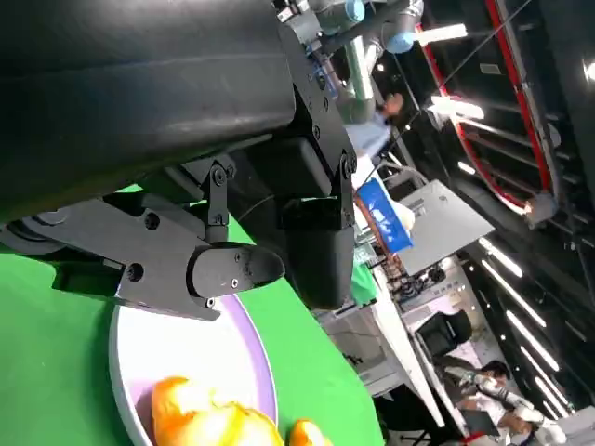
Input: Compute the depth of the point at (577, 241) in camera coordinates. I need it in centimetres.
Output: roughly 426 cm
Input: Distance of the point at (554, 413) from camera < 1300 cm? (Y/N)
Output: Y
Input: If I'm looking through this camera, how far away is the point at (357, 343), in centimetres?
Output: roughly 306 cm
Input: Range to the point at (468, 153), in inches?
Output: roughly 232 in
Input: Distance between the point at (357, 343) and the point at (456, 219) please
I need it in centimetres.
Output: roughly 192 cm
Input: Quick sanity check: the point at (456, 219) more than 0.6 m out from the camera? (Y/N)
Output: Y
